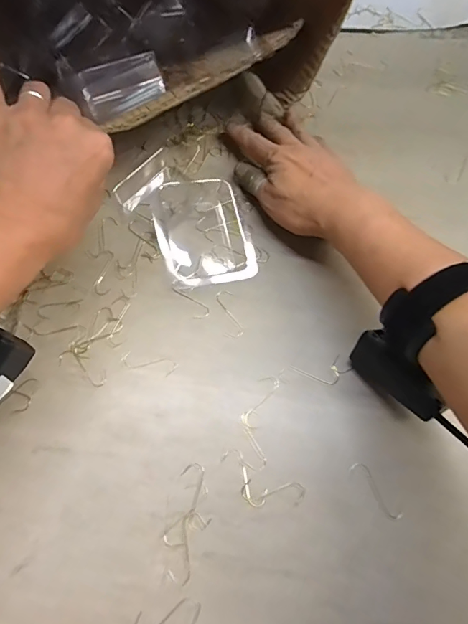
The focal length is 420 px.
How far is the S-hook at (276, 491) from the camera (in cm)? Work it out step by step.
Edge pixels: (240, 491), (305, 495)
True size ≈ 4.3 cm
Size in the image = √((305 − 240)² + (495 − 491)²) = 65 px
Depth = focal length × true size / size in the image = 420 × 4.3 / 65 = 27.8 cm
